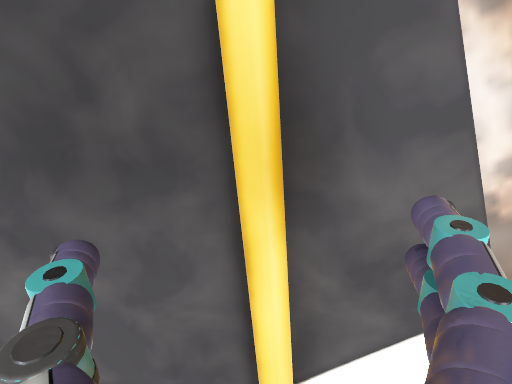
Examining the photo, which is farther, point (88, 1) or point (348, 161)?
point (348, 161)

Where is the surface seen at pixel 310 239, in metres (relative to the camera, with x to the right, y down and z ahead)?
(0.028, 0.025, 0.167)

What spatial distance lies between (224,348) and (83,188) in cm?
12.5

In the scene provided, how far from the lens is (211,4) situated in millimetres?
122

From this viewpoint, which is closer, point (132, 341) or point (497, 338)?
point (497, 338)

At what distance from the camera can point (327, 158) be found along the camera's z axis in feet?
0.488

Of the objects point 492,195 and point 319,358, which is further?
point 319,358

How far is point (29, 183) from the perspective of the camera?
150 mm

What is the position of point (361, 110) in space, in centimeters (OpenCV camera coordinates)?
(4.6, -3.5, 14.0)

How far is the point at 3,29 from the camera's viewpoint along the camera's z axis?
12.4 cm

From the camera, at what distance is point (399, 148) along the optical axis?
0.484 feet

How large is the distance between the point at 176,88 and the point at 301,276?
115mm

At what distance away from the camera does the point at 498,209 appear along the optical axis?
0.177 metres

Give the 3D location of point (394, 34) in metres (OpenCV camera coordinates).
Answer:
(0.055, -0.062, 0.128)

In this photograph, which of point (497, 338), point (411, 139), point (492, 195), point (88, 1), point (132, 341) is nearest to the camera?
point (497, 338)

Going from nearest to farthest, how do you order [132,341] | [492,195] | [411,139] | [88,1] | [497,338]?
[497,338] → [88,1] → [411,139] → [492,195] → [132,341]

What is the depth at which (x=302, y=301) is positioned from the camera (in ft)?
0.604

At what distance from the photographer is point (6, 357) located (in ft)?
0.225

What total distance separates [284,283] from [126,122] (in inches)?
4.03

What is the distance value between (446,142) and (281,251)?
3.54 inches

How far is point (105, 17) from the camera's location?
123 millimetres

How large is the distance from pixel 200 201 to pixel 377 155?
0.086 metres

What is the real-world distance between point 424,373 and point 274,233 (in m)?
0.159
